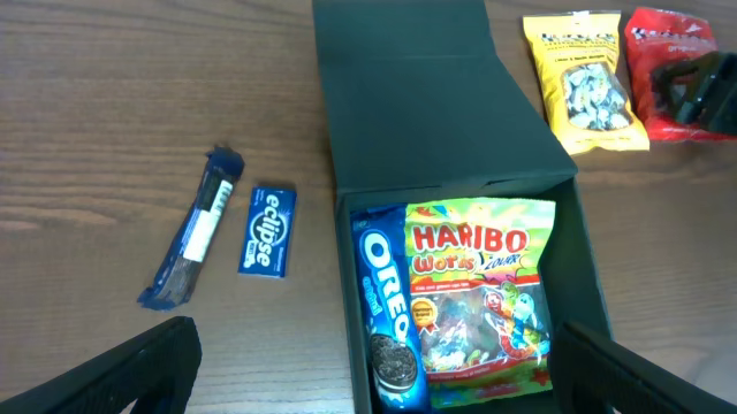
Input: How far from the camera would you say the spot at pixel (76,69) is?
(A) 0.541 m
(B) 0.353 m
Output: (B)
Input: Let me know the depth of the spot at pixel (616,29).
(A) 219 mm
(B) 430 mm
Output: (B)
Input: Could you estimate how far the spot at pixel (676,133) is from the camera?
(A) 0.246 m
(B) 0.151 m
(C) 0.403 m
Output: (C)
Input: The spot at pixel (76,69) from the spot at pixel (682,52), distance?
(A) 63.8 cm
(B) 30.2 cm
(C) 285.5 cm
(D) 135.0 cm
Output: (A)
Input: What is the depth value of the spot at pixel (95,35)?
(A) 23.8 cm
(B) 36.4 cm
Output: (B)
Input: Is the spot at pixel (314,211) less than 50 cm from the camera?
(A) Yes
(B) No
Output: (A)
